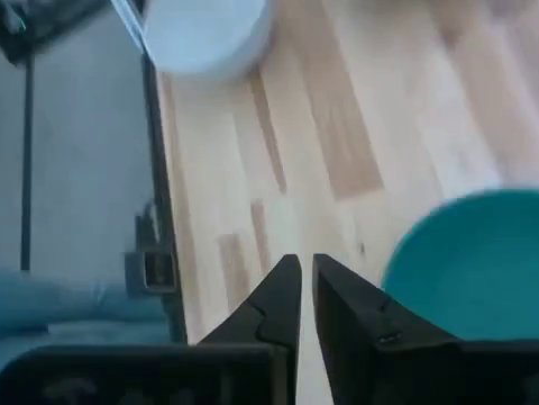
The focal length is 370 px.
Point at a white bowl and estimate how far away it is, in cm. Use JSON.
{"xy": [207, 35], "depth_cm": 45.0}
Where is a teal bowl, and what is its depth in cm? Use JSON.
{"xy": [506, 270], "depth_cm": 25.6}
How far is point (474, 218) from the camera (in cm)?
24.8
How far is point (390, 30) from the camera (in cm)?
36.2
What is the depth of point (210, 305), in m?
0.38
